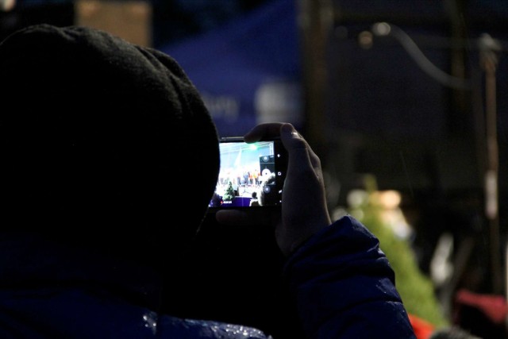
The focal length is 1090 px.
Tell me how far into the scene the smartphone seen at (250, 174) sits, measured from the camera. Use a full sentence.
From the viewpoint of this photo, the smartphone seen at (250, 174) is 114.5 cm away.
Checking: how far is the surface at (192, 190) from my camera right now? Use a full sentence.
The distance from the camera to the surface at (192, 190) is 96.1 cm.
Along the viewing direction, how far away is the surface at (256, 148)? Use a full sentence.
The z-distance from the camera to the surface at (256, 148) is 112.0 cm.
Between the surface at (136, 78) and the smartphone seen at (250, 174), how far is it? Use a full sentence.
The smartphone seen at (250, 174) and the surface at (136, 78) are 24.9 cm apart.
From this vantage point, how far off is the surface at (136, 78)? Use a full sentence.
In this image, the depth of the surface at (136, 78) is roughly 93.0 cm.
